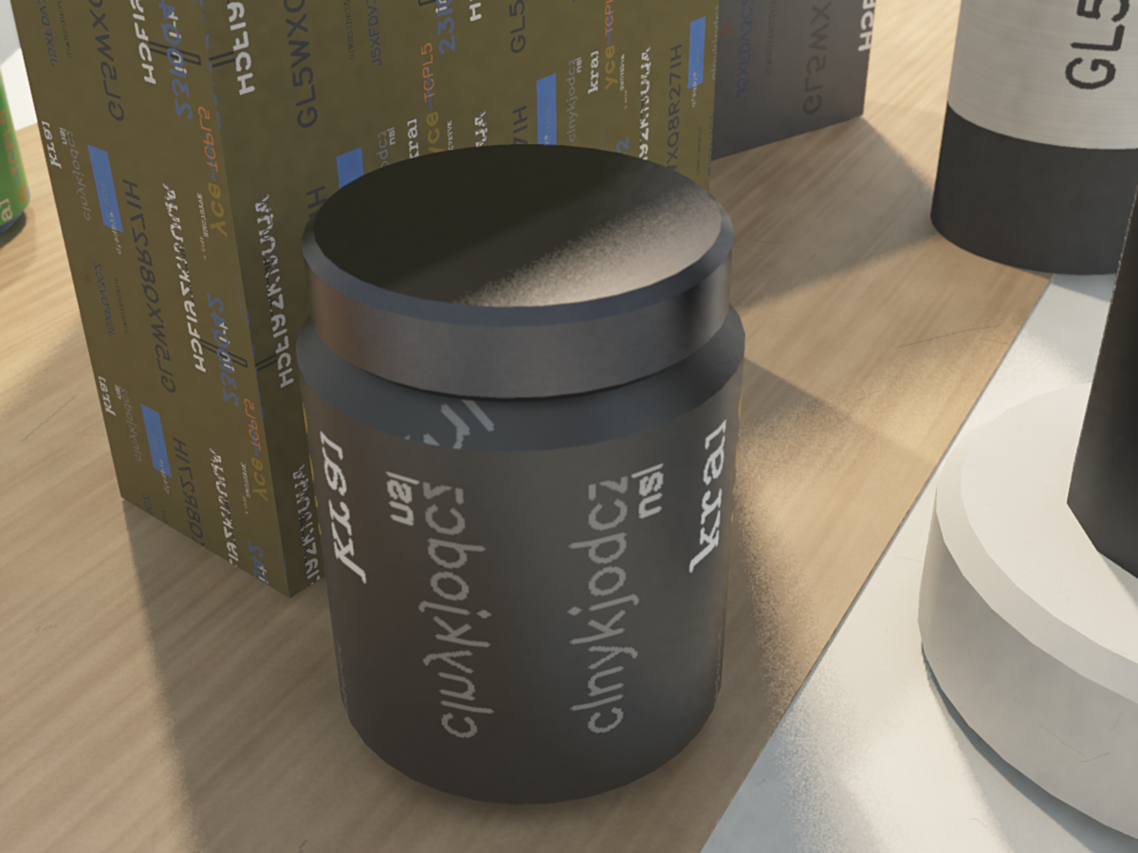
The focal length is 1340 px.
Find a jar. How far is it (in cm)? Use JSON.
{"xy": [523, 462], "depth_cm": 18.8}
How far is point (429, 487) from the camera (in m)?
0.193
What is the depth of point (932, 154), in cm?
49.5
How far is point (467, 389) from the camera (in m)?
0.185
